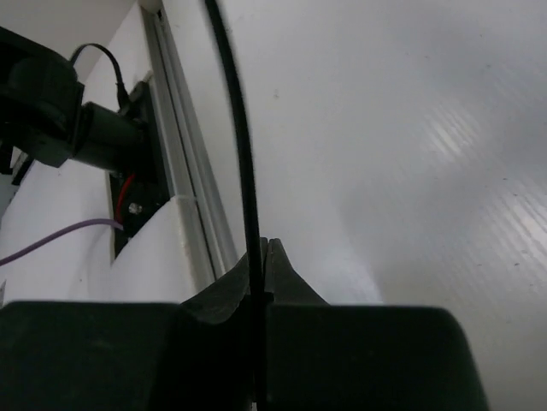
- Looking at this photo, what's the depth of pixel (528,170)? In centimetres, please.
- 13.9 cm.
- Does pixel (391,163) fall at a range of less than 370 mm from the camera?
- Yes.
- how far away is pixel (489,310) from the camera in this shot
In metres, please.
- 0.135 m.
